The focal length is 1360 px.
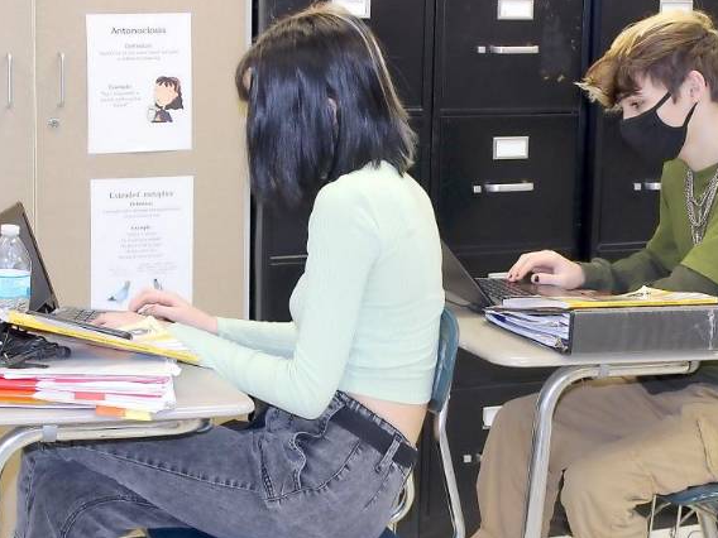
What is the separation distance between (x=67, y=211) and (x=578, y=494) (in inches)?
53.2

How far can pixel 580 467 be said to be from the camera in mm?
2417

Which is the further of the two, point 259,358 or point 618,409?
point 618,409

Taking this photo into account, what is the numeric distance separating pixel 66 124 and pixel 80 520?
1258mm

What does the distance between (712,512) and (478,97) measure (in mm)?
1234

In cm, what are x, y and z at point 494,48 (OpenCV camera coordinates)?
(33, -54, 330)

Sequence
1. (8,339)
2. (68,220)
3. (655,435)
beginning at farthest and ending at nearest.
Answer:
(68,220) → (655,435) → (8,339)

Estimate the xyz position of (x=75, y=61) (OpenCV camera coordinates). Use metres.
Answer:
(-0.63, -0.46, 3.01)

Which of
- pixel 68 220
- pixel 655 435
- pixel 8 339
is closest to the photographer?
pixel 8 339

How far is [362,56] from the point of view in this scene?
2.03 m

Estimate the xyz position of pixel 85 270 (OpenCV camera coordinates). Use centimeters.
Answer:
(-63, 0, 313)

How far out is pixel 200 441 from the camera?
2078mm

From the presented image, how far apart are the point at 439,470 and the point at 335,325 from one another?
1594 millimetres

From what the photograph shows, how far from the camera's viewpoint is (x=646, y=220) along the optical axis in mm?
3518

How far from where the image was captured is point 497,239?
3.40m

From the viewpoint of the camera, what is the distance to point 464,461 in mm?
3466

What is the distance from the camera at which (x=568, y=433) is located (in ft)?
8.54

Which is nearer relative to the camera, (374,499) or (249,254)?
(374,499)

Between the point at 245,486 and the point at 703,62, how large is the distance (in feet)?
4.09

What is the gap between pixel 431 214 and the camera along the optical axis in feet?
6.91

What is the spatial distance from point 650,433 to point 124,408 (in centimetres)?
106

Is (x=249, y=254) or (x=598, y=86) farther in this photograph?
(x=249, y=254)

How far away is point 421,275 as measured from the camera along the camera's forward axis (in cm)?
203
